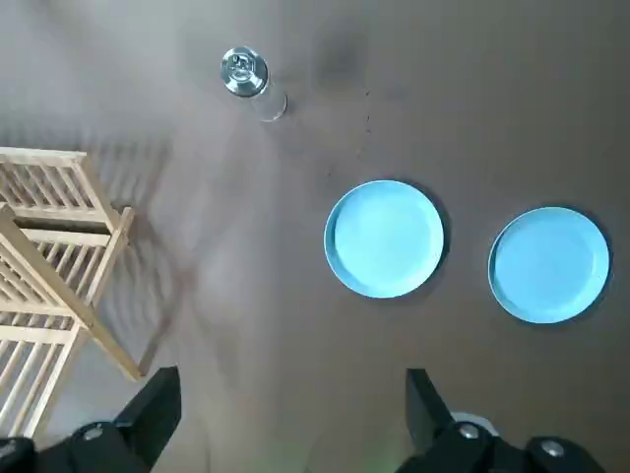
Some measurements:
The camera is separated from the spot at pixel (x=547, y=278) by 23.8 inches.
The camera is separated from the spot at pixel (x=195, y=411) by 25.9 inches.
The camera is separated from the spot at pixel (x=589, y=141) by 22.7 inches.
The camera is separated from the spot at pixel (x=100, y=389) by 25.9 inches.
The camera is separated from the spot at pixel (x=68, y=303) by 18.1 inches.
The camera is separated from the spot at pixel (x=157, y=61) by 22.8 inches.
